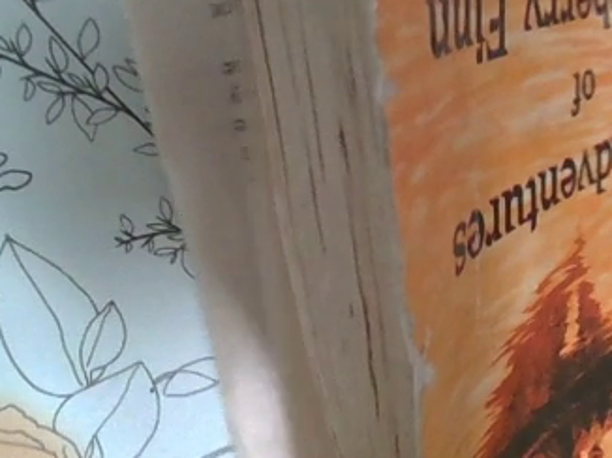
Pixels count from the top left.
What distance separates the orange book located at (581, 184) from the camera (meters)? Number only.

0.107

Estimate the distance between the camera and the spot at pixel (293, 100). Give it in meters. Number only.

0.091

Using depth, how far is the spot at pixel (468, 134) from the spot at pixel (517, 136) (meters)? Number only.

0.011

